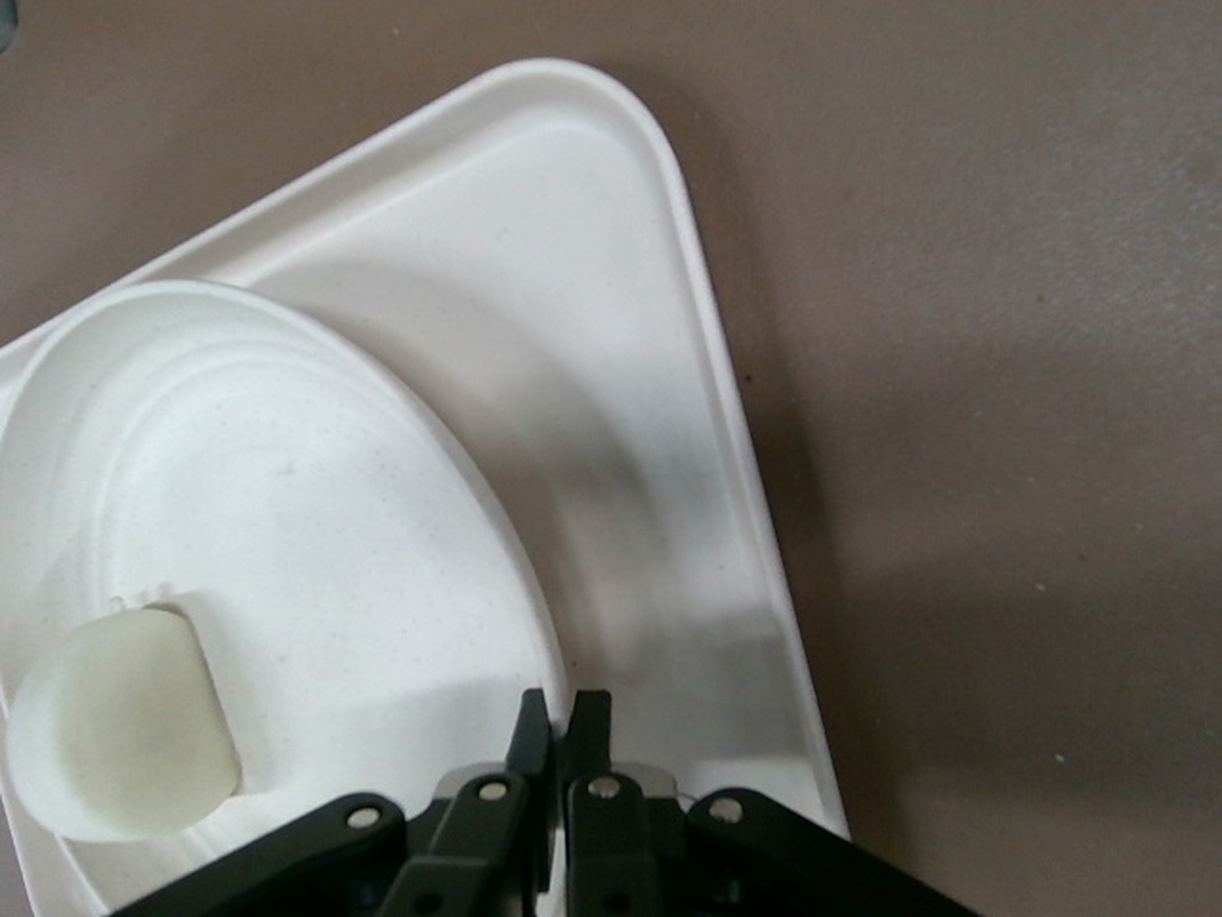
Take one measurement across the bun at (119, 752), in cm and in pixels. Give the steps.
Actual size ~ 5.8 cm
Edges: (78, 629), (148, 839)
Size in the image = sqrt((148 - 78)**2 + (839 - 629)**2) = 221 px
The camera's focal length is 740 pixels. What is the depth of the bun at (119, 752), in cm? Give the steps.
Distance = focal length * actual size / size in the image = 740 * 5.8 / 221 = 19.4 cm
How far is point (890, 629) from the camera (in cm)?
14.2
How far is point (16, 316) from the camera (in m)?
0.249
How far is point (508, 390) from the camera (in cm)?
17.0
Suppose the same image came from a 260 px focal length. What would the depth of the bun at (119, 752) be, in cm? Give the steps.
Distance = focal length * actual size / size in the image = 260 * 5.8 / 221 = 6.8 cm
